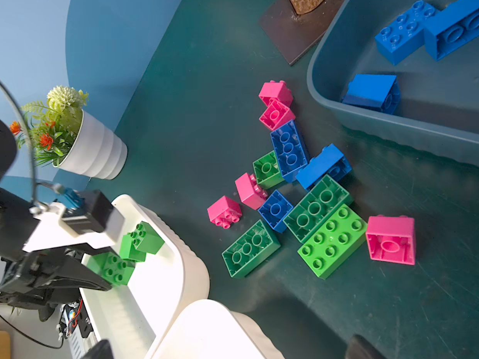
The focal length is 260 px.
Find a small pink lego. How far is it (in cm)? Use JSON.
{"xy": [391, 232], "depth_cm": 20.4}
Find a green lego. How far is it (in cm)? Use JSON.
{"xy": [254, 246], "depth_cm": 29.9}
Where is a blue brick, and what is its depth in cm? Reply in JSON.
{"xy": [471, 16], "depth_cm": 22.3}
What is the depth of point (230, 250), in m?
0.315
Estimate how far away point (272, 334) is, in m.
0.272
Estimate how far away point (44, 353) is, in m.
0.567
